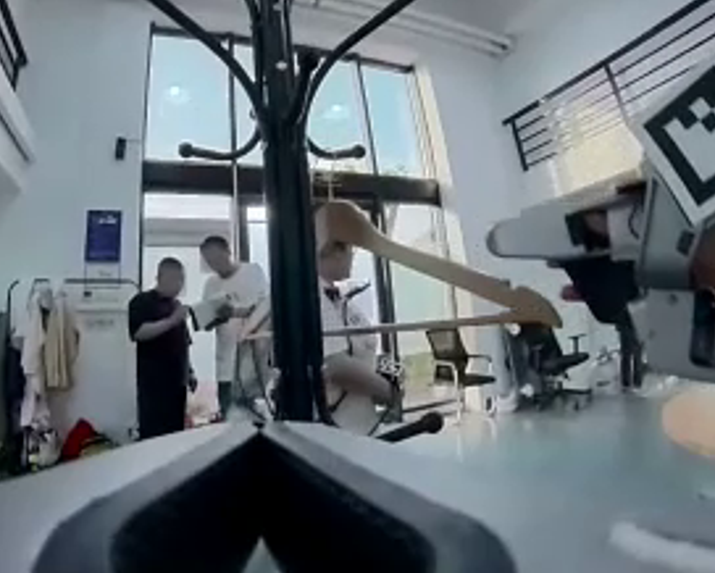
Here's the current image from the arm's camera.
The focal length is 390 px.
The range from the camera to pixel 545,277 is 518.6 centimeters.
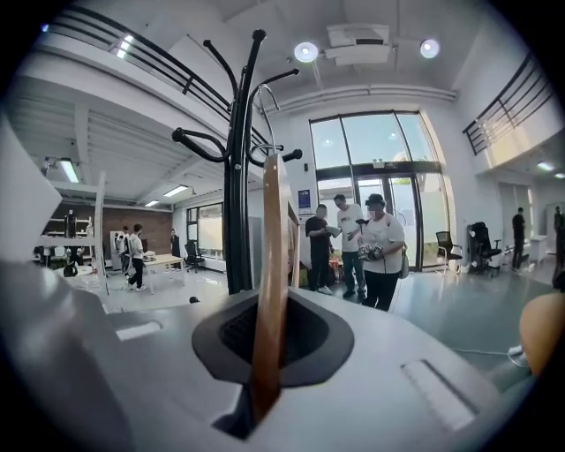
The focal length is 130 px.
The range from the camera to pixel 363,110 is 277.3 centimeters.
